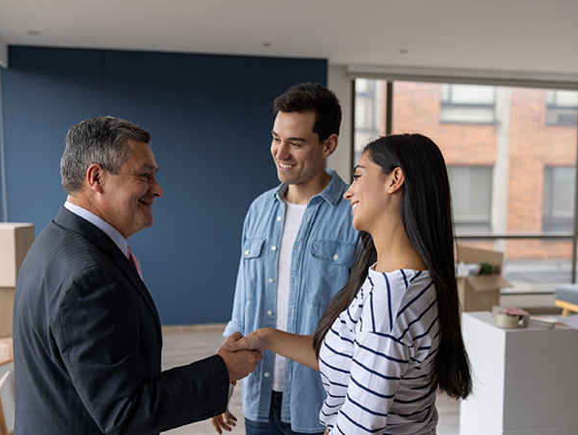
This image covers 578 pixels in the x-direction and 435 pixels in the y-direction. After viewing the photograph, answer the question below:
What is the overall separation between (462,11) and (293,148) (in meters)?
2.88

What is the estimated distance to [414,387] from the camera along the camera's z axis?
3.55 feet

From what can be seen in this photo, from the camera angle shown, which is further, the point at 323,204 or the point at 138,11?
the point at 138,11

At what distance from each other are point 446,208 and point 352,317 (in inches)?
11.3

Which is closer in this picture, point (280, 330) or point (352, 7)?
point (280, 330)

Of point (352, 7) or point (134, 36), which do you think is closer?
point (352, 7)

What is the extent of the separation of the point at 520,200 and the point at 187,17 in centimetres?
451

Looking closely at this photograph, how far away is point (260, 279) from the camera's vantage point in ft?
5.60

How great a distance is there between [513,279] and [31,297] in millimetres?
6478

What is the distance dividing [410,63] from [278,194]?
4.54 meters

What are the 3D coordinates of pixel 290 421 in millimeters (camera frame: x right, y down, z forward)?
(5, 572, 1573)

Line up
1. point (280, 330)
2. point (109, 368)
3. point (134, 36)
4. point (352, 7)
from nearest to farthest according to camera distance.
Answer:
point (109, 368) → point (280, 330) → point (352, 7) → point (134, 36)

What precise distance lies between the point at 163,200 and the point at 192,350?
4.67 ft

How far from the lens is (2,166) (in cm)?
496

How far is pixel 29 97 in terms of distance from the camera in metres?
5.00

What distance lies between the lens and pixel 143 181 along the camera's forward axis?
122 centimetres

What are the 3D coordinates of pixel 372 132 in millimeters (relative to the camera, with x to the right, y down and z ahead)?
(929, -941, 6337)

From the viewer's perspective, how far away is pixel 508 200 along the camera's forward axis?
21.9 ft

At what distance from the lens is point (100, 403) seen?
1.01 meters

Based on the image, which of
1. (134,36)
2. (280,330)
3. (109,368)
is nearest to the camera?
(109,368)

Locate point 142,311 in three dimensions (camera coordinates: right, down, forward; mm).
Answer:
(-295, 190, 1127)

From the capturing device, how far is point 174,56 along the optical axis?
5291 mm

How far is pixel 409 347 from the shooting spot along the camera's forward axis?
1010mm
